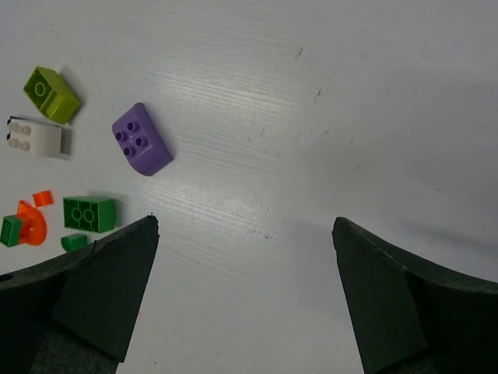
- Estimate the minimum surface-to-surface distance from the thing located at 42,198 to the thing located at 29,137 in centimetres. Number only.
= 4.7
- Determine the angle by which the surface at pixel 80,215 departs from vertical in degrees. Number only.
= 89
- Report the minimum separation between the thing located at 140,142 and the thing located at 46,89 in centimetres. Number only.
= 5.9
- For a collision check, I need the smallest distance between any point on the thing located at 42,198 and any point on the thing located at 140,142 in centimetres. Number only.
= 13.1
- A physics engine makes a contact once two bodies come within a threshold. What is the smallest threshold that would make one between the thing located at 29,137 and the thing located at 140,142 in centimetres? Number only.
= 7.8
